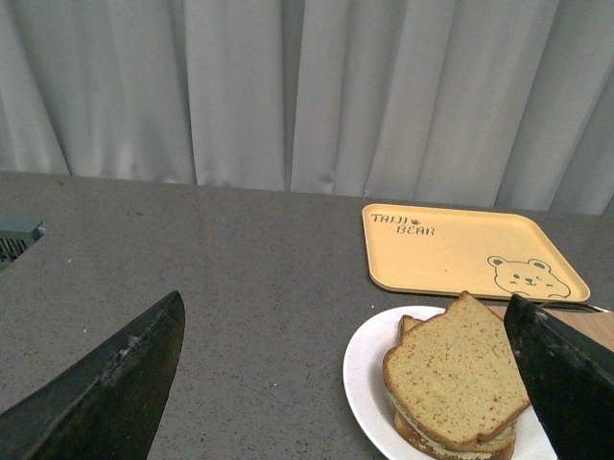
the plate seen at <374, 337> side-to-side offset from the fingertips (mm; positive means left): -64
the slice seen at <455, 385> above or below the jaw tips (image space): below
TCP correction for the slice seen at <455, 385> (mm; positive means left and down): [-119, 211]
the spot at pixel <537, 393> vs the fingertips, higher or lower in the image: lower
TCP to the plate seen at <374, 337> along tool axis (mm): 225
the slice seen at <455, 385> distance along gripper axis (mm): 142
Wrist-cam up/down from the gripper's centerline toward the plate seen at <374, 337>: down
